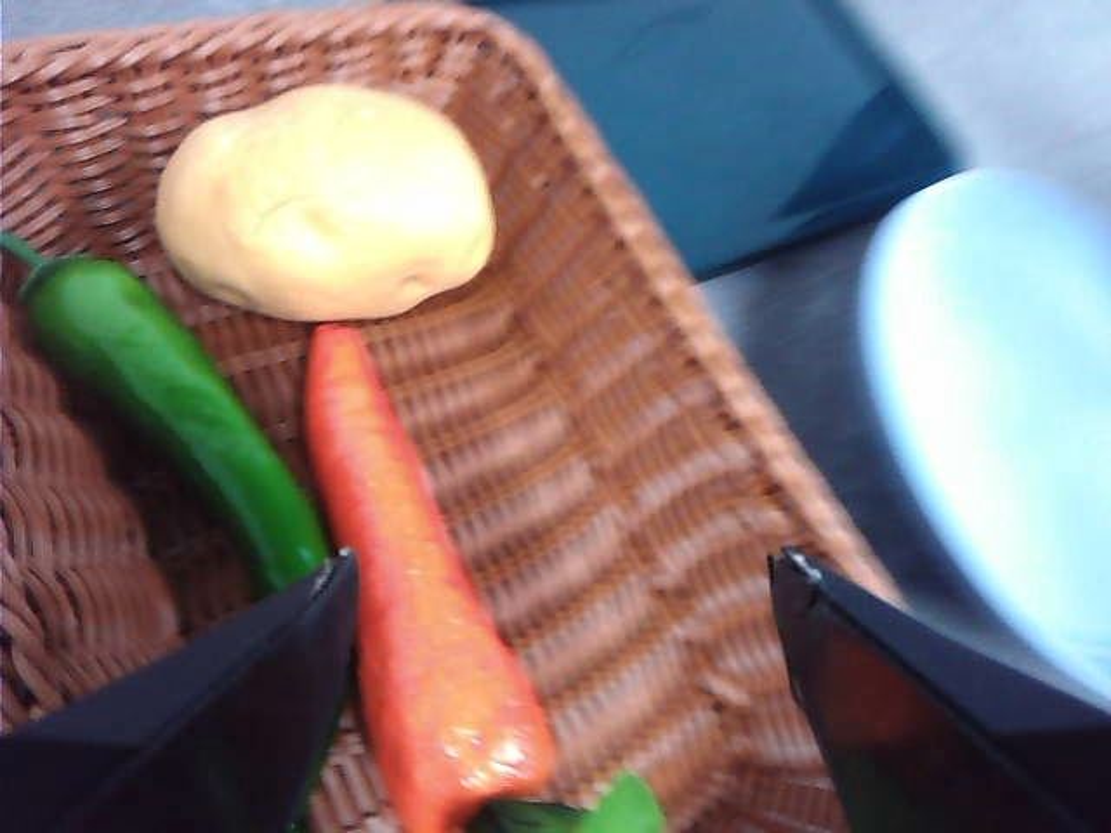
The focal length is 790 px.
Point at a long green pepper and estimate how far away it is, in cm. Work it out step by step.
Position in the image: (101, 325)
Endpoints: (133, 424), (209, 357)
Span in the image = √((209 − 133)² + (424 − 357)²) = 101 px
Physical span ≈ 2.6 cm
Distance from the camera = focal length × physical span / span in the image = 790 × 2.6 / 101 = 20.3 cm
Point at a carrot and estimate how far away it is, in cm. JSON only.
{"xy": [453, 712], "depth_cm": 8.1}
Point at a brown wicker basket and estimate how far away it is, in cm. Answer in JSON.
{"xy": [618, 476], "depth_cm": 25.9}
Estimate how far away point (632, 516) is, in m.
0.26
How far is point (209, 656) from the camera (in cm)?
7.8
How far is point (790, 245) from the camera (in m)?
0.35
